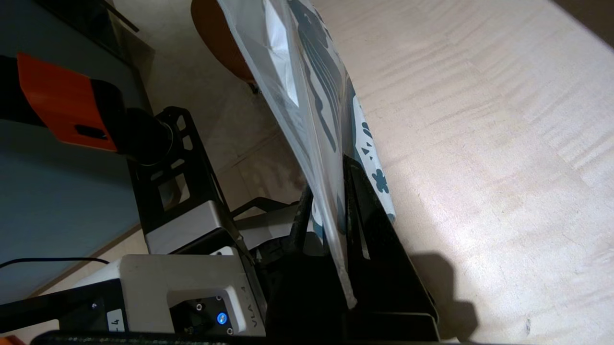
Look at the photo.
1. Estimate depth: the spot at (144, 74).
65 inches
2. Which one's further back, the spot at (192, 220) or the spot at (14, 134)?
The spot at (14, 134)
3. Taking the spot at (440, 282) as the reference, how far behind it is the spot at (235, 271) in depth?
9 inches
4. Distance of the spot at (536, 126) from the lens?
9 inches
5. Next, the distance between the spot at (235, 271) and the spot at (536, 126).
16 inches
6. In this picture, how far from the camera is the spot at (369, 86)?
11 inches
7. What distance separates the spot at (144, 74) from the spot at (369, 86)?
68 inches
